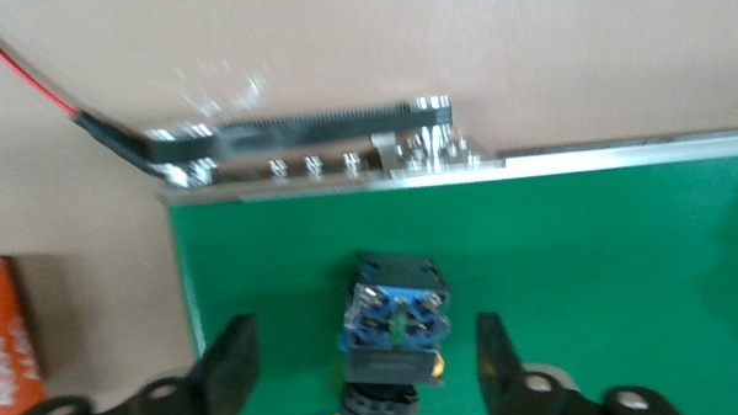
From the fingertips, the distance to the orange cylinder at 28,395 comes to 0.194 m.
